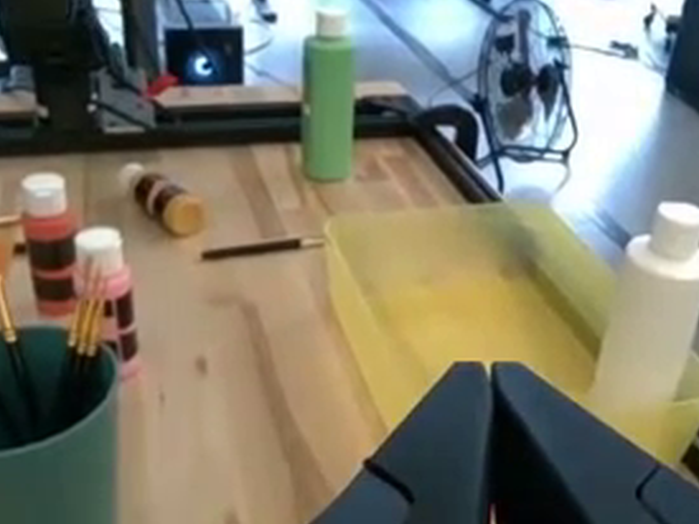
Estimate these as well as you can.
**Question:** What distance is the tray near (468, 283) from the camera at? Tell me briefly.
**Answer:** The tray near (468, 283) lies at roughly 67.7 cm from the camera.

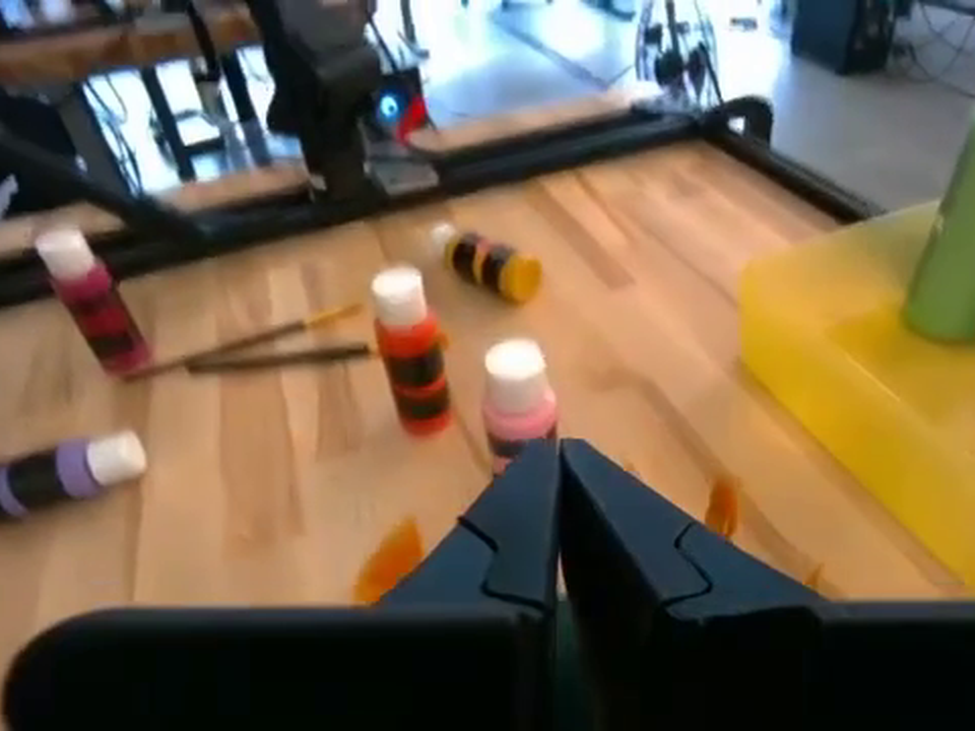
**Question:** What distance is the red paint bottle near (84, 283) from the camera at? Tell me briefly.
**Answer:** The red paint bottle near (84, 283) lies at roughly 42.4 cm from the camera.

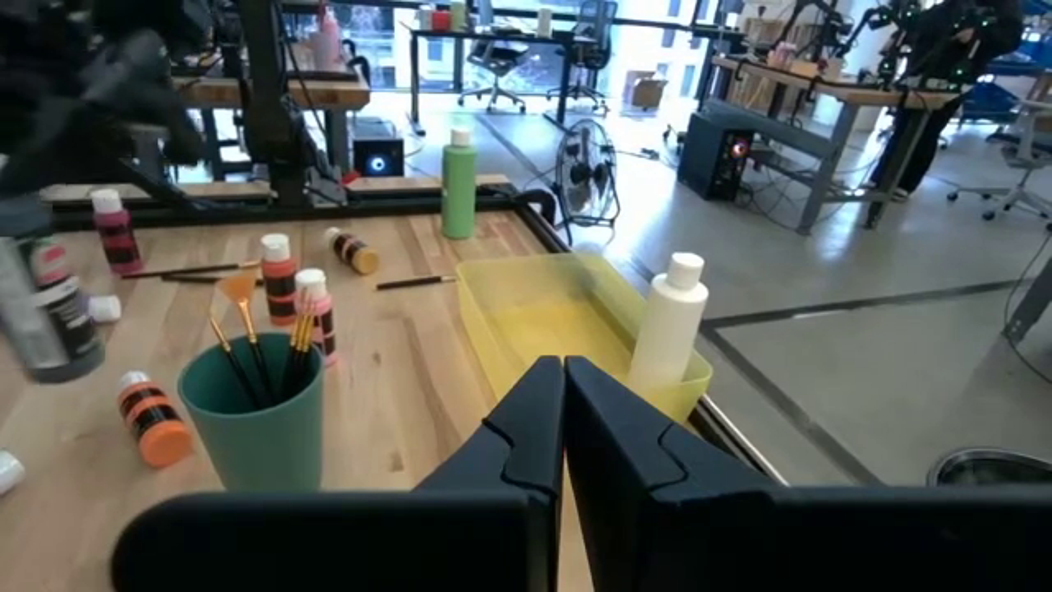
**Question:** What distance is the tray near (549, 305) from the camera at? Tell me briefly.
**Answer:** The tray near (549, 305) lies at roughly 67.7 cm from the camera.

